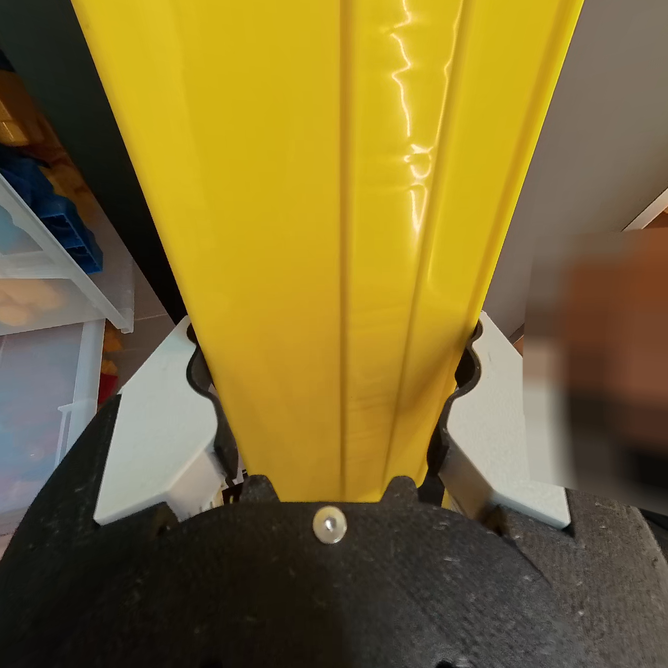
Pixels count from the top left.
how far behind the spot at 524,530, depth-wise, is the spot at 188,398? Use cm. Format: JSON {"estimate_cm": 2.7}
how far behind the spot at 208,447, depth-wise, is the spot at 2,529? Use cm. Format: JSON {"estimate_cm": 18.0}
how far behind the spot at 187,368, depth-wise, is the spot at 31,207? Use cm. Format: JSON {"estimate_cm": 17.2}
